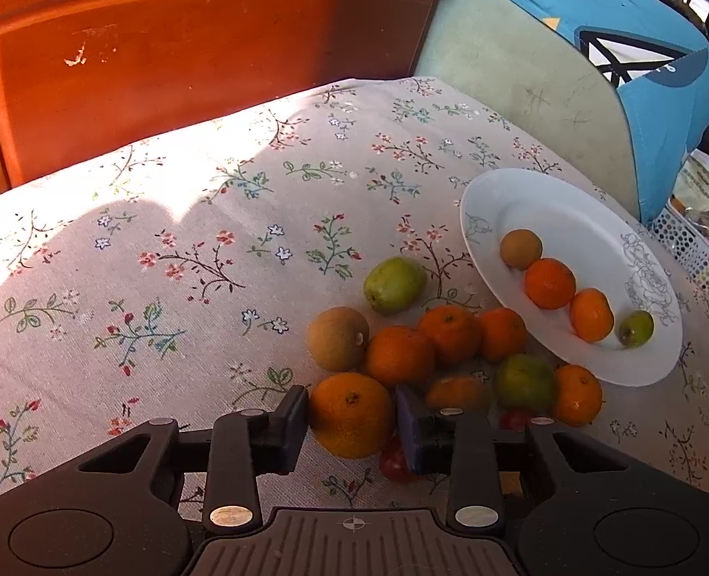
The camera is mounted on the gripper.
Input: What's the straight distance from the surface at (x=561, y=75) over to the surface at (x=175, y=302), in millimetres? Just the number.
Output: 406
Input: Would you say the surface at (x=542, y=79) is behind the surface at (x=175, y=302), depth-wise, from the camera's view?
Output: Yep.
Input: Is the surface at (x=561, y=75) located more distant from the camera compared to the surface at (x=535, y=409)?
Output: Yep.
Input: Given the surface at (x=657, y=113) and the surface at (x=270, y=463), return the one closer to the camera.
Output: surface at (x=270, y=463)
Input: Say the depth of the surface at (x=562, y=33). Use millimetres. Just the number.
Output: 324
Input: Estimate the distance that separates the surface at (x=562, y=33) and the surface at (x=542, y=79). Use millimetres. Just the number.
Output: 59
